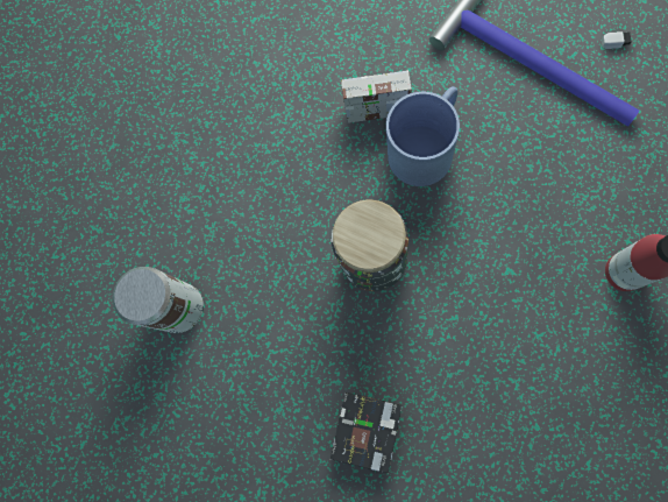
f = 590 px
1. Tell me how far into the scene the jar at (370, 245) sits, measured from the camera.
Roughly 64.3 cm.
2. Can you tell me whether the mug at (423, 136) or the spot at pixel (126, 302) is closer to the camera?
That would be the spot at pixel (126, 302).
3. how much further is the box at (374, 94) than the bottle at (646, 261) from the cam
I'd say 12.3 cm.
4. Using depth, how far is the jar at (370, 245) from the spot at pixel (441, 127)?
approx 23.5 cm
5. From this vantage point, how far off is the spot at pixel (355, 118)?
It's 81.0 cm away.
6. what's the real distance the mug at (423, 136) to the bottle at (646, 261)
That's roughly 33.0 cm.
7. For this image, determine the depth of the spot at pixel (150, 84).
Roughly 87.0 cm from the viewpoint.
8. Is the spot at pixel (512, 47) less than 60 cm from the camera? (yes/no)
no
